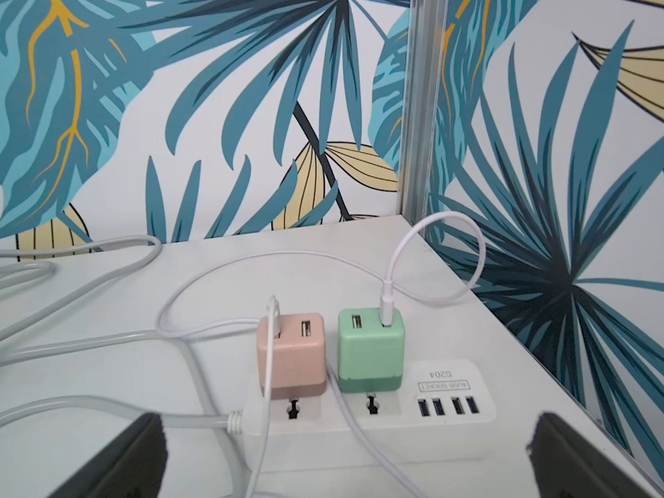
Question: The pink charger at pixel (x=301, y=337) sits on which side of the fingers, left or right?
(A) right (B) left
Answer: (B)

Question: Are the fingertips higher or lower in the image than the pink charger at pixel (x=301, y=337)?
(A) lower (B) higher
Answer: (A)

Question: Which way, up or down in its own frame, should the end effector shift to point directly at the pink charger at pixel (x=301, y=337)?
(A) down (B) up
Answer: (A)

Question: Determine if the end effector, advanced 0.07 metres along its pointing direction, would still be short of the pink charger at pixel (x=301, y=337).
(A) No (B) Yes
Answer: (B)

